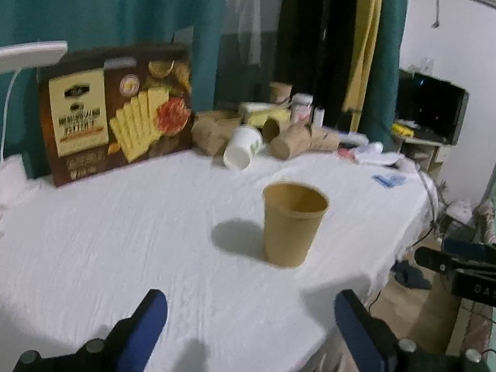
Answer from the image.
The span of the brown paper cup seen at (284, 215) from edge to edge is 58mm.
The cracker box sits 414mm from the camera.
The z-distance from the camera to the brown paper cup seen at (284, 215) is 246mm.
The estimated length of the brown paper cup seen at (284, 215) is 97mm.
